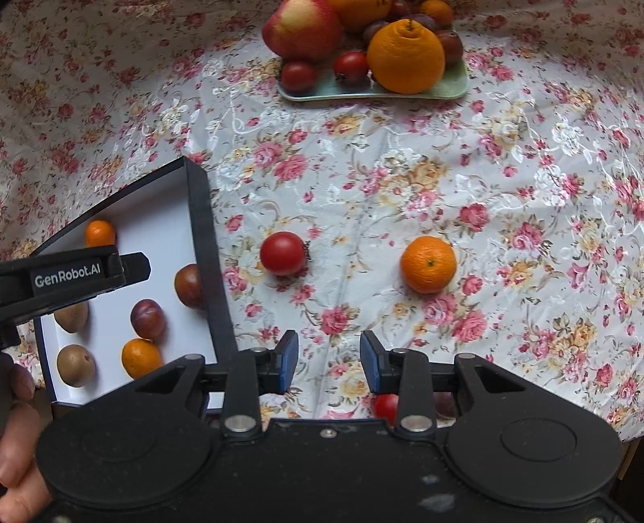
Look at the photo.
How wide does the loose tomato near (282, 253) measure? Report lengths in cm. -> ~3.6 cm
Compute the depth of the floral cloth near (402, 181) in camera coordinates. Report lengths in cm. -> ~23.0 cm
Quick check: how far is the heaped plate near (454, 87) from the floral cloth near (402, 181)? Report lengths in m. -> ~0.115 m
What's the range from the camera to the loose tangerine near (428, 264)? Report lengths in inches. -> ~7.6 in
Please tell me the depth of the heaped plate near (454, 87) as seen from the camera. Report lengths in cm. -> ~22.8 cm
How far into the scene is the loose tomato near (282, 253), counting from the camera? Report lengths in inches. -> ~8.4 in
